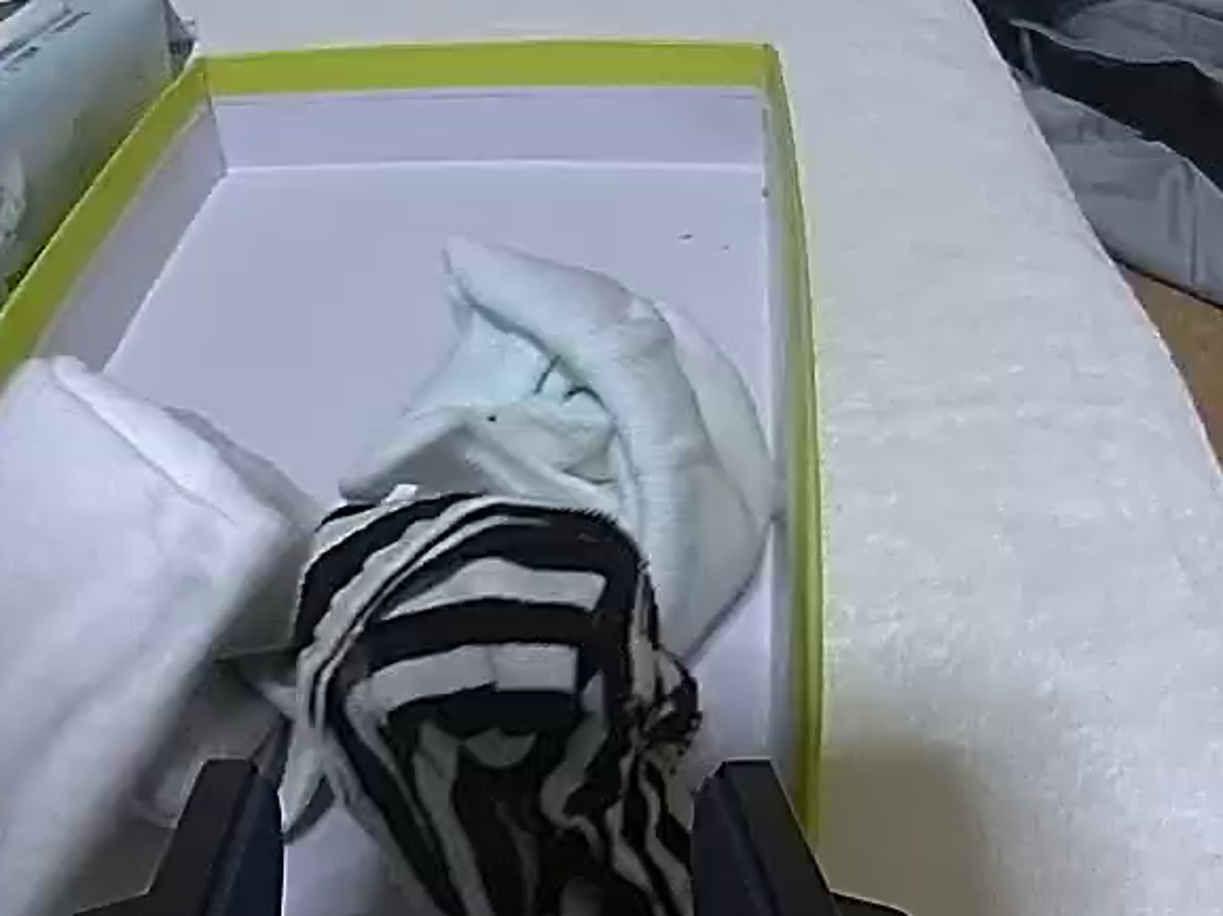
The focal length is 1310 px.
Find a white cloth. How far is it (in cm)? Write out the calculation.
Position in the image: (582, 394)
Edges: (440, 370), (772, 525)
Span in the image = √((772 - 440)² + (525 - 370)²) = 366 px
Actual span ≈ 5.6 cm
Distance = focal length × actual span / span in the image = 1310 × 5.6 / 366 = 20.0 cm
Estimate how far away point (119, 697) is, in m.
0.16
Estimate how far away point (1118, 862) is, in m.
0.17
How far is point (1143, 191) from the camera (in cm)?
55.7
